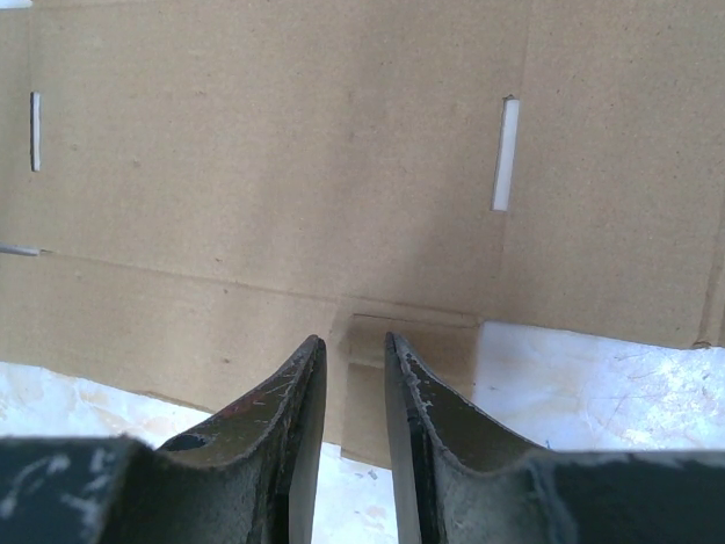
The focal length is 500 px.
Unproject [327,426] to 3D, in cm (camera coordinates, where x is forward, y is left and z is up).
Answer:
(16.3, 1.1, -5.0)

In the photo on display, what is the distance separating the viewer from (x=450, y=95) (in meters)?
0.138

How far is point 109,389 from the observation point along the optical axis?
0.639 feet

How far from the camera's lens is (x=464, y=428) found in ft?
0.265

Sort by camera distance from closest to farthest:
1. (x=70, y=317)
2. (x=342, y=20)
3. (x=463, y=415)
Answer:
(x=463, y=415) → (x=342, y=20) → (x=70, y=317)

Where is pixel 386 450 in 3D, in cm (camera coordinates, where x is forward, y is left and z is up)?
(15.7, -0.8, -5.6)

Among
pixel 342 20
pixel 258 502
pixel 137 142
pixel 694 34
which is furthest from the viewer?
pixel 137 142

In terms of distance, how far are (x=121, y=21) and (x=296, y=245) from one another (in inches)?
3.95

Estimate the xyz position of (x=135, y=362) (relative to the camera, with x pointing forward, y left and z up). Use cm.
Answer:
(18.8, 8.5, -3.4)

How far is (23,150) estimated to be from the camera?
195 millimetres

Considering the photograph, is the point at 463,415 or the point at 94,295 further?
the point at 94,295

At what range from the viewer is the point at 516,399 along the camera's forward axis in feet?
0.463

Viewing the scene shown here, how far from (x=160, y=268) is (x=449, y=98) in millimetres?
114

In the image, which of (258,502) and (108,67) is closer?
(258,502)

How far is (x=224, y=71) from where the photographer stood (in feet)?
0.527

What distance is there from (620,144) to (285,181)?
0.095 m

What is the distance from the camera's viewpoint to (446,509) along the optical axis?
0.057 meters

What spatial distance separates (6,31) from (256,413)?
0.194 m

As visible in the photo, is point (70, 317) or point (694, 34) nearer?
point (694, 34)

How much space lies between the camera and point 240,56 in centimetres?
15.8

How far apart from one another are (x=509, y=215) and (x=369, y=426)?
0.255ft

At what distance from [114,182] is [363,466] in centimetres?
13.2

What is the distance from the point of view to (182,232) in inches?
6.84
